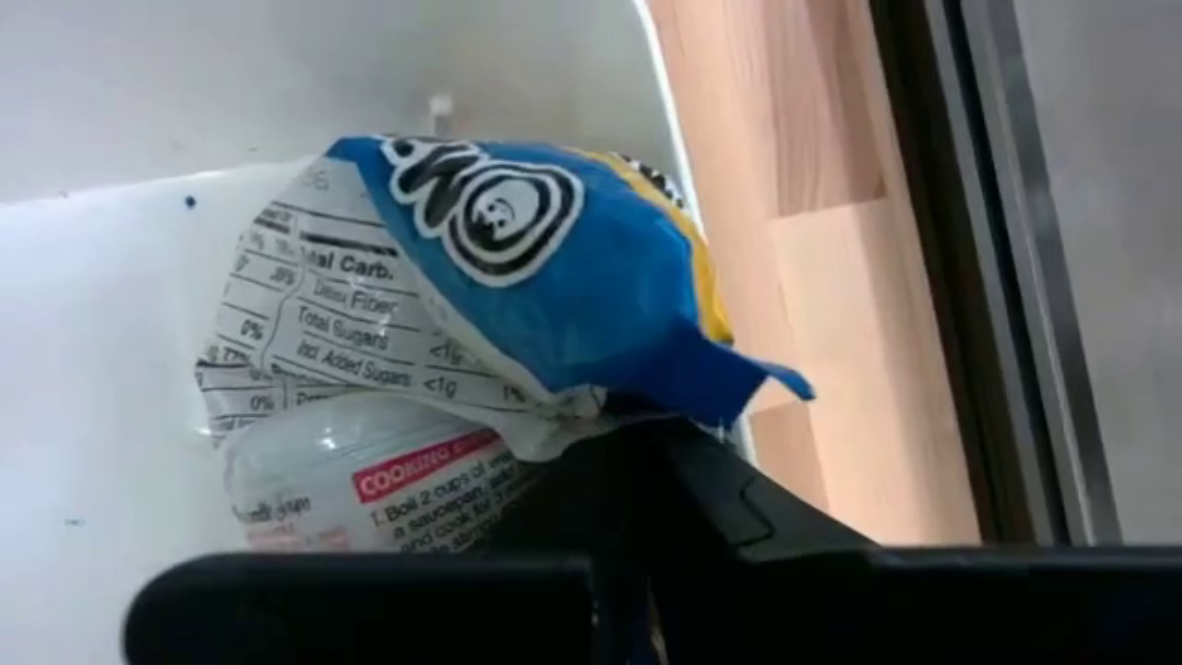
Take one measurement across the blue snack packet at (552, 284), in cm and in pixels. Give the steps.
Actual span: about 3.7 cm
Endpoints: (467, 346), (671, 199)
Span in pixels = sqrt((671 - 467)^2 + (346 - 199)^2) = 251 px
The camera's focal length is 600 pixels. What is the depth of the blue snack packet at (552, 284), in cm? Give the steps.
Depth = focal length * actual span / span in pixels = 600 * 3.7 / 251 = 8.8 cm
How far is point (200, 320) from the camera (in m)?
0.14
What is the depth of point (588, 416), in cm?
9.0
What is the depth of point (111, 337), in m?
0.14
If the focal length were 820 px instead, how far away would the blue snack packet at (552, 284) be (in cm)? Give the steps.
Depth = focal length * actual span / span in pixels = 820 * 3.7 / 251 = 12.1 cm
